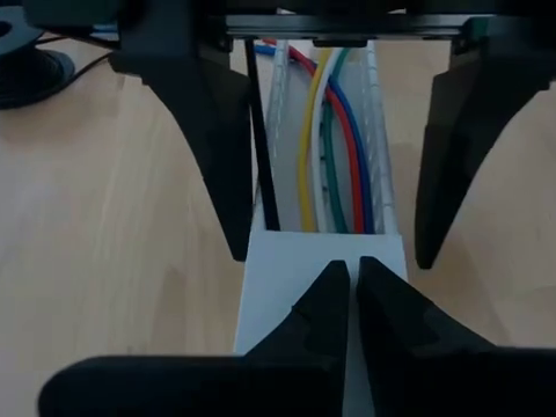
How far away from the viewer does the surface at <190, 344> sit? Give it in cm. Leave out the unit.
15.0
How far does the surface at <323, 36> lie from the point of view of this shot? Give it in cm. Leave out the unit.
12.1
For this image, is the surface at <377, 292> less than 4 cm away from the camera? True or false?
false
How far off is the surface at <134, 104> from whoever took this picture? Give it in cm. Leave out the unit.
24.0
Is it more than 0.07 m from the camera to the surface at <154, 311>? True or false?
true
